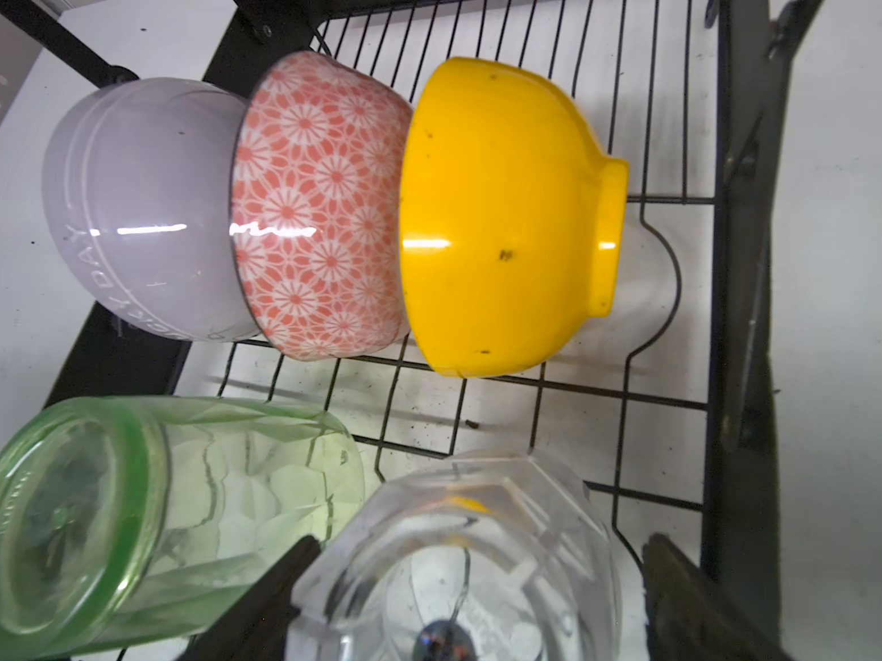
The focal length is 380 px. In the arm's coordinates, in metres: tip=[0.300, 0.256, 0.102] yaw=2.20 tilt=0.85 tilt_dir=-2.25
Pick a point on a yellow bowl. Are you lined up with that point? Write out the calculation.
Yellow bowl: pixel (513, 190)
Going straight down, the gripper lands at: (536, 519)
Offset right in the image: about 0.015 m (measured in the arm's xy plane; from this camera angle, the point appears left of the landing spot)
Offset up in the image: about 0.085 m
Image right, in the arm's axes = (cos(yaw), sin(yaw)) = (cos(2.20), sin(2.20)) = (-0.589, 0.808)
Image up, in the arm's axes = (-sin(yaw), cos(yaw)) = (-0.808, -0.589)
Move = offset right * image right + offset up * image up = 0.015 * (-0.589, 0.808) + 0.085 * (-0.808, -0.589) = (-0.078, -0.038) m
Target = tip + move = (0.300, 0.256) + (-0.078, -0.038) = (0.222, 0.218) m
Length of the move = sqrt((-0.078)^2 + (-0.038)^2) = 0.087 m
Lined up (within 0.02 m)? 0.087 >= 0.02, so no
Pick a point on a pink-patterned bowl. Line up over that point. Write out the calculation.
Pink-patterned bowl: pixel (317, 169)
Going straight down, the gripper lands at: (536, 519)
Offset right in the image: about -0.044 m
Offset up in the image: about 0.100 m
Image right, in the arm's axes = (cos(yaw), sin(yaw)) = (cos(2.20), sin(2.20)) = (-0.589, 0.808)
Image up, in the arm's axes = (-sin(yaw), cos(yaw)) = (-0.808, -0.589)
Move = offset right * image right + offset up * image up = -0.044 * (-0.589, 0.808) + 0.100 * (-0.808, -0.589) = (-0.055, -0.094) m
Target = tip + move = (0.300, 0.256) + (-0.055, -0.094) = (0.245, 0.162) m
Length of the move = sqrt((-0.055)^2 + (-0.094)^2) = 0.109 m
Already lined up (within 0.02 m)? 0.109 >= 0.02, so no
